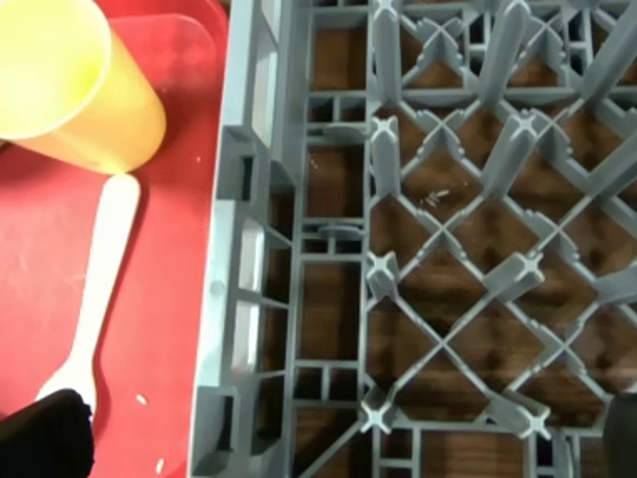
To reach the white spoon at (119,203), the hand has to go left.
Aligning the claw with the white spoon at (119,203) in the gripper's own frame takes 13 cm to the left and 5 cm down.
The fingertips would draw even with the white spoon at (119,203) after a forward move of 21 cm.
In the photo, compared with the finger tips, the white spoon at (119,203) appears higher.
